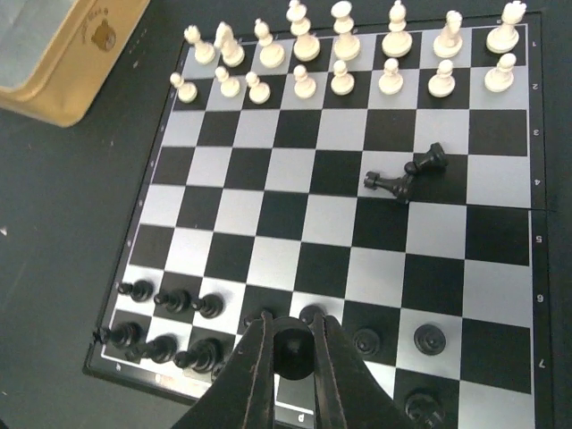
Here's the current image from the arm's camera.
Camera distance of pixel 192,100?
A: 0.183 meters B: 0.284 meters
B
checking depth order, pixel 130,231 or pixel 14,226 nearer the camera?
A: pixel 130,231 B: pixel 14,226
A
Can you measure pixel 328,286 to pixel 222,416?
A: 0.042 meters B: 0.021 meters C: 0.083 meters D: 0.163 meters
D
From where this photo was taken, how far away is pixel 222,416?
A: 0.051 meters B: 0.029 meters C: 0.016 meters
A
depth of pixel 328,286
A: 0.209 meters B: 0.364 meters
A
Checking: how far is pixel 553,288 from my camera right now?
A: 0.179 meters B: 0.391 meters
A
Range to pixel 56,203?
A: 0.313 meters B: 0.575 meters C: 0.170 meters D: 1.058 meters
A
How far is pixel 130,231 to pixel 553,288?
A: 0.452 meters B: 0.270 meters C: 0.161 meters D: 0.096 meters
B
